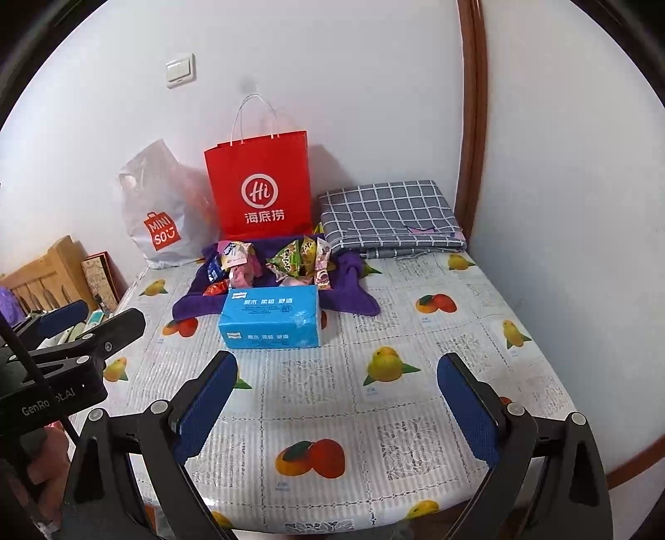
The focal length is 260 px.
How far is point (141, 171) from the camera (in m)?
0.385
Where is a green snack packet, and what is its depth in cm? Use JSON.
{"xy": [287, 259], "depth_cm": 47.7}
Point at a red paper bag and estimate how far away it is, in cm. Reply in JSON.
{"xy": [259, 177], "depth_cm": 50.7}
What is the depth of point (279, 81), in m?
0.478
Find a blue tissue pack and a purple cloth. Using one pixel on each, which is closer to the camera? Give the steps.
Blue tissue pack: at (262, 317), depth ≈ 36.0 cm
Purple cloth: at (347, 297), depth ≈ 43.8 cm
Comparison: 36.0 < 43.8
Closer: blue tissue pack
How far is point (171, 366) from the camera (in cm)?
34.7
